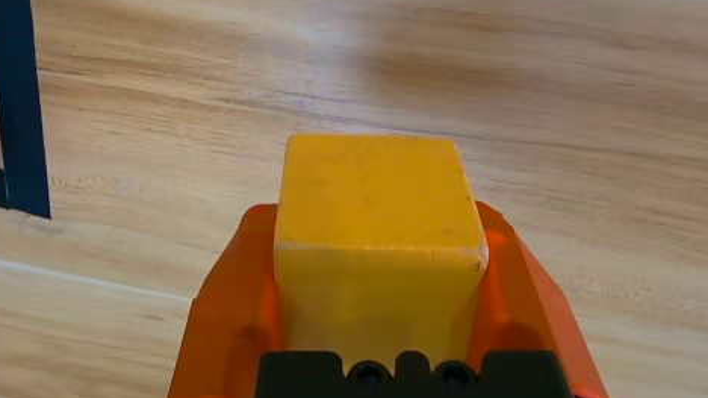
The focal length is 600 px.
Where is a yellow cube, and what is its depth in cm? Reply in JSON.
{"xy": [380, 241], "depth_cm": 11.4}
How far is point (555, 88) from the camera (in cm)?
20.2
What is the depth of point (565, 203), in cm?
21.9
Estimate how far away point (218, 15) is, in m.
0.210
